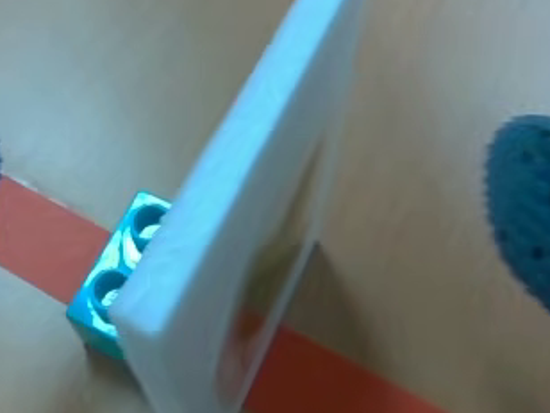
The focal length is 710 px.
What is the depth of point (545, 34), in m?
0.192
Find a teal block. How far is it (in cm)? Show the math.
Location: (86, 311)
Edges: (90, 347), (139, 191)
Size in the image = √((139 − 90)² + (347 − 191)²) = 164 px
True size ≈ 3.4 cm
Depth = focal length × true size / size in the image = 710 × 3.4 / 164 = 14.7 cm
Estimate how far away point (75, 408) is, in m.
0.146
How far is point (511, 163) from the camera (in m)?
0.104
